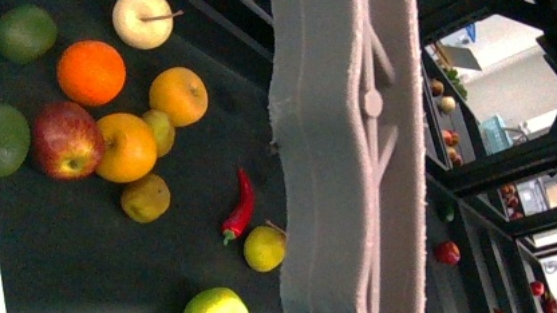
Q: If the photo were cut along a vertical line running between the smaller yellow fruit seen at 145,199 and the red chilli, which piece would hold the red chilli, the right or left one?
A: right
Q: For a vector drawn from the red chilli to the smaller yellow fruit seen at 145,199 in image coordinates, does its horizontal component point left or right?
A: left
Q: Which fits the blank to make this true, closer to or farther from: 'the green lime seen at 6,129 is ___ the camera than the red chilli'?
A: closer to
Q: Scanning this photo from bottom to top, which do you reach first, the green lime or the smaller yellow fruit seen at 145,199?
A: the smaller yellow fruit
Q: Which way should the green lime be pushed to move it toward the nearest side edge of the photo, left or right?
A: left
